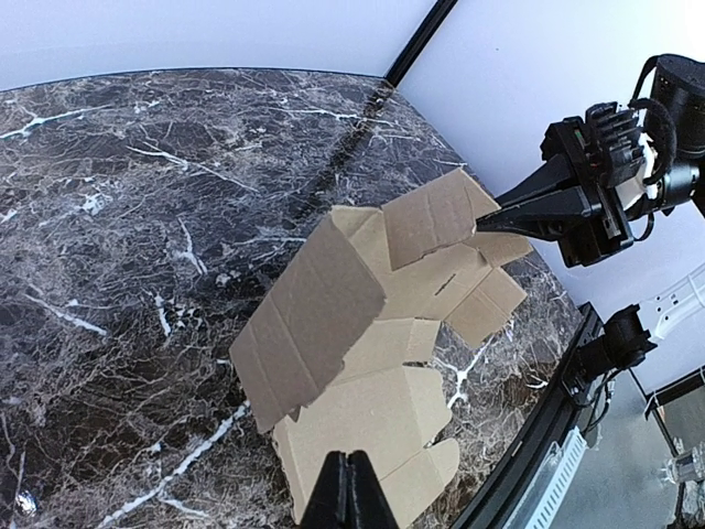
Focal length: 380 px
- What depth does the camera see the spot at [120, 360] at, in inches?
- 10.3in
- how far away is the spot at [321, 444] from the camera in this shot
Give it in inches.
- 10.7in
- For the spot at [339, 88] and the spot at [214, 49], which is farther from the camera?
- The spot at [339, 88]
- Looking at this photo, what's the depth of the spot at [320, 52], in inches?
- 26.8in
- In terms of distance from the camera, does the spot at [270, 270] exceed the spot at [386, 457]? Reply YES or NO.
- YES
- Determine the distance from the spot at [320, 52] to the spot at [120, 360]. Give it in inches.
- 26.4in
